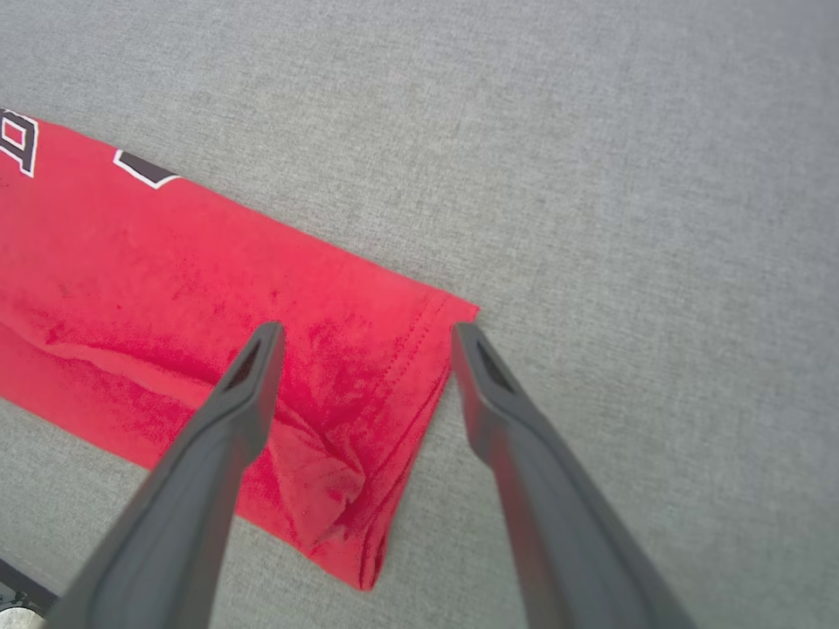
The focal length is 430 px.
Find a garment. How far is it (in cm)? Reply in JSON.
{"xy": [83, 280], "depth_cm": 20.1}
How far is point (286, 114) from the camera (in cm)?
21.4
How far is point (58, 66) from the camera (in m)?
0.25
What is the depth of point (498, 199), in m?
0.19
